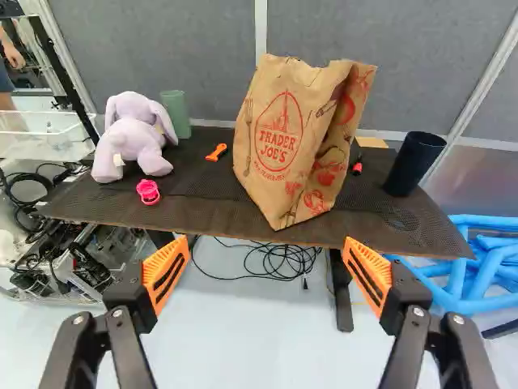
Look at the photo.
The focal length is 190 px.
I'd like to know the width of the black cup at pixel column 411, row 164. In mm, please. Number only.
82
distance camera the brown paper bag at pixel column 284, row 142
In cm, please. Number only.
44.9
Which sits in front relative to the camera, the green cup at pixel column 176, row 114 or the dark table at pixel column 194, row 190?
dark table
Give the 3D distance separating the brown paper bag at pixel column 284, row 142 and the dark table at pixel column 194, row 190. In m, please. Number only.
0.299
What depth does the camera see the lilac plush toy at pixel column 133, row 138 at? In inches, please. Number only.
21.8
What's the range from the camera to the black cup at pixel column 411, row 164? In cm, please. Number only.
48.8
